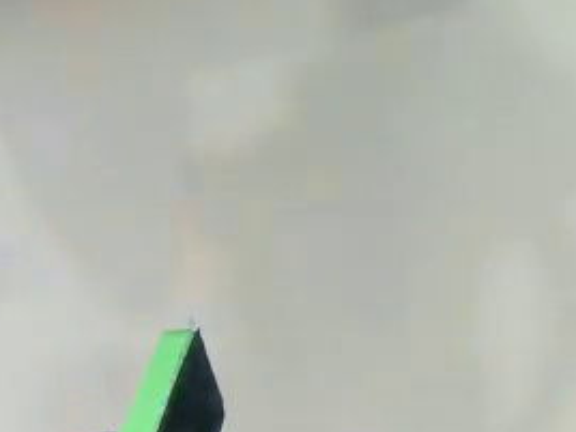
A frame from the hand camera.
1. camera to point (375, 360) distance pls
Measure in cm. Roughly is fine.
approx. 33 cm
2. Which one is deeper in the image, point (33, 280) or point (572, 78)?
point (33, 280)
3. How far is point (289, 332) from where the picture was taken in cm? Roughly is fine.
approx. 33 cm
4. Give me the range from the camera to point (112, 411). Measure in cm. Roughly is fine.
approx. 36 cm
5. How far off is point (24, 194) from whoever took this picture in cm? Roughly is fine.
approx. 33 cm
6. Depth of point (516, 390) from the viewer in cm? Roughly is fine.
approx. 33 cm
